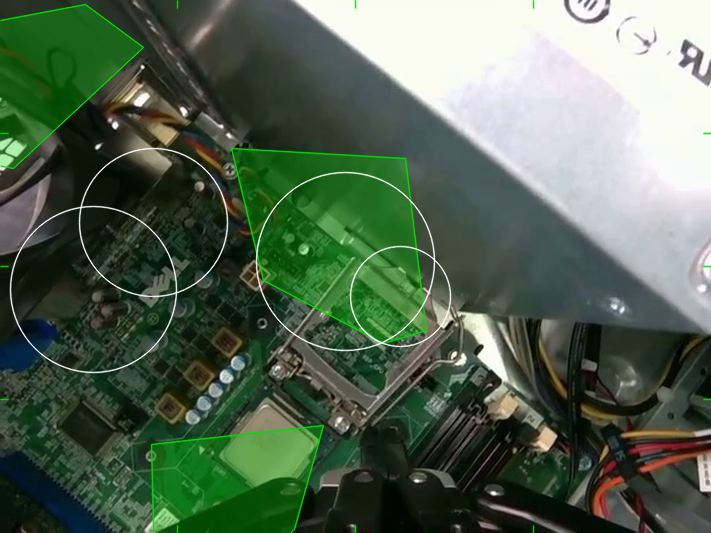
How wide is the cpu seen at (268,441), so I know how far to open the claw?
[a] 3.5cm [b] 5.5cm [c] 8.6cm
[a]
